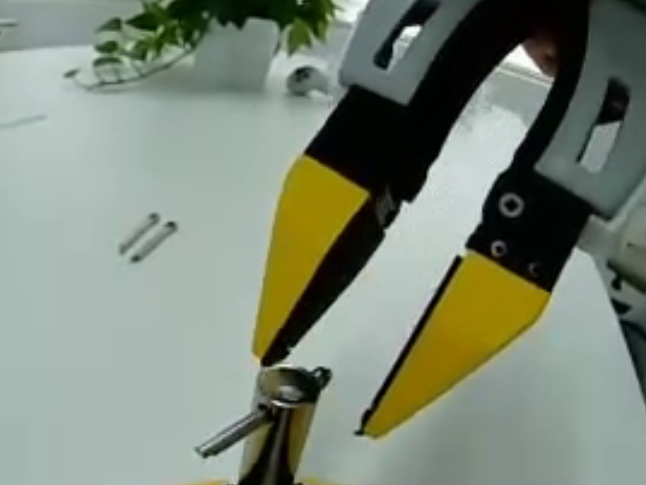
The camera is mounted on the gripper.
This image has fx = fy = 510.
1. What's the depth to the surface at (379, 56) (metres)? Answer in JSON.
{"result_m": 0.121}
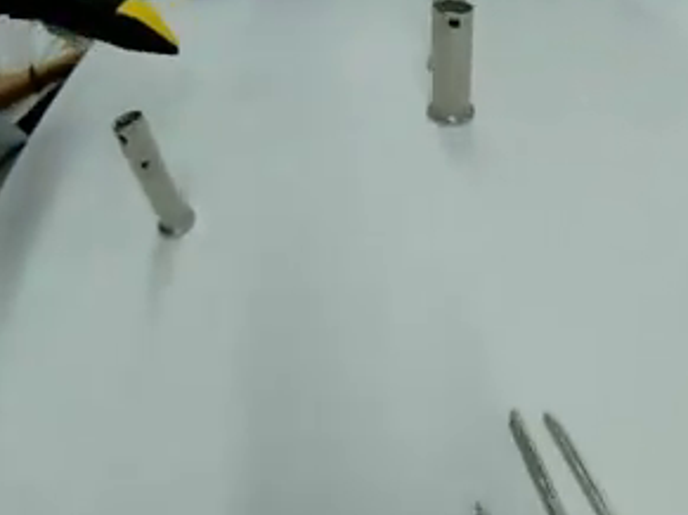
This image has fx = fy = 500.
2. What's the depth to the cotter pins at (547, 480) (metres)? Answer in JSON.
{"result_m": 0.132}
